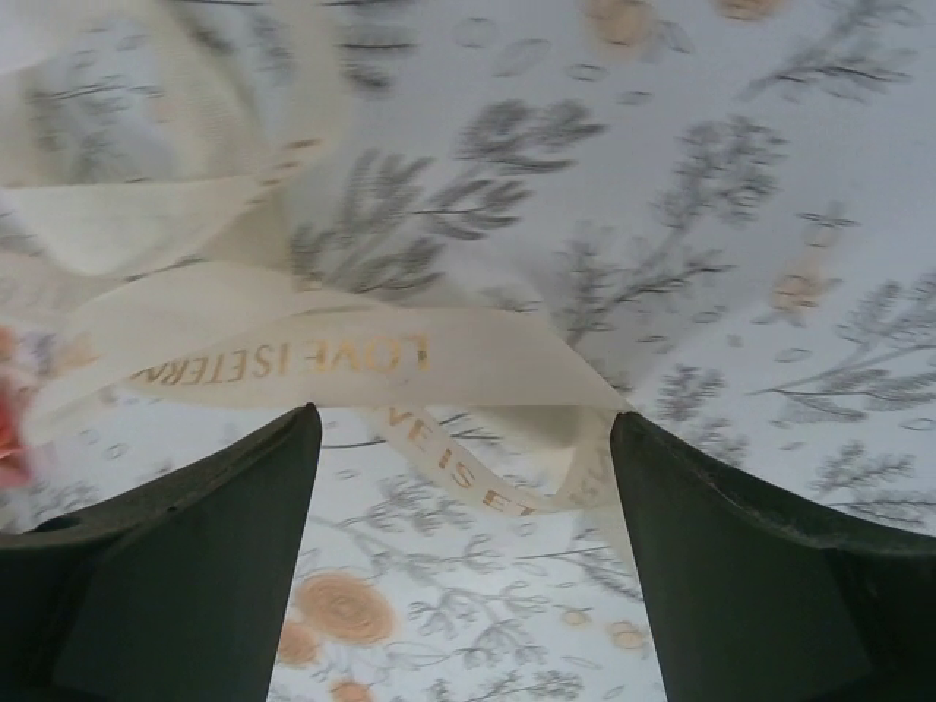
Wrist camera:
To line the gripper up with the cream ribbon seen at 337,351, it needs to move 3.6 centimeters to the left.
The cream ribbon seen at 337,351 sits 16.1 centimeters from the camera.
